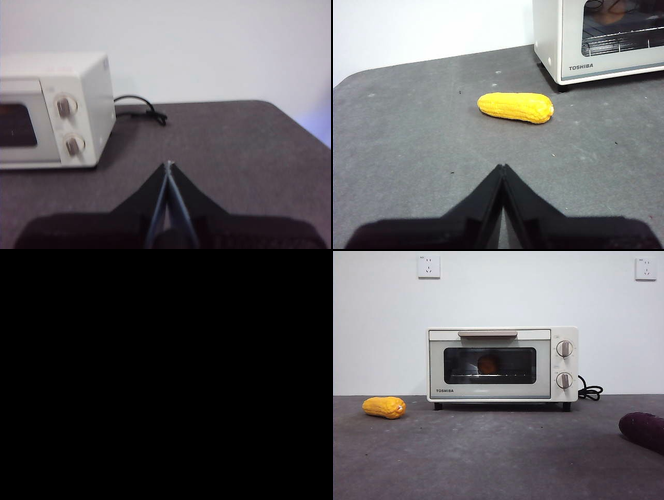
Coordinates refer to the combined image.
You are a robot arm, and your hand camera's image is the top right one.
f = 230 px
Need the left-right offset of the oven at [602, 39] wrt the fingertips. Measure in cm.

right: 15.8 centimetres

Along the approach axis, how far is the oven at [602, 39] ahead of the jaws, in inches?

11.6 inches

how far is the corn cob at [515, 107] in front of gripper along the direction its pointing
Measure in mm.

241 millimetres

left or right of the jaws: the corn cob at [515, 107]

right

